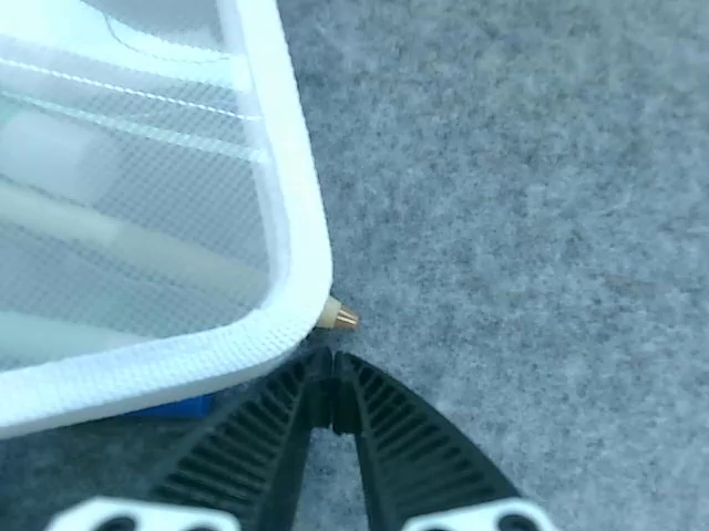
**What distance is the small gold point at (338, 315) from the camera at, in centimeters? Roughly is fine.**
13 cm, roughly.

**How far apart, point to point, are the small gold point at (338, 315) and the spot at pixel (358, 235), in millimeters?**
Just about 25 mm.

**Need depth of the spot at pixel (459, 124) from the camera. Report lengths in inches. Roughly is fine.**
Its depth is about 6 in.

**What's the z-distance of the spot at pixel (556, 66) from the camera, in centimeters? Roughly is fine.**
Its depth is about 15 cm.

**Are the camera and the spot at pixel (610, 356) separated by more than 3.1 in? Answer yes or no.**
Yes.

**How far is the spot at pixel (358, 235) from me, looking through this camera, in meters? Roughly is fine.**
I'd say 0.14 m.

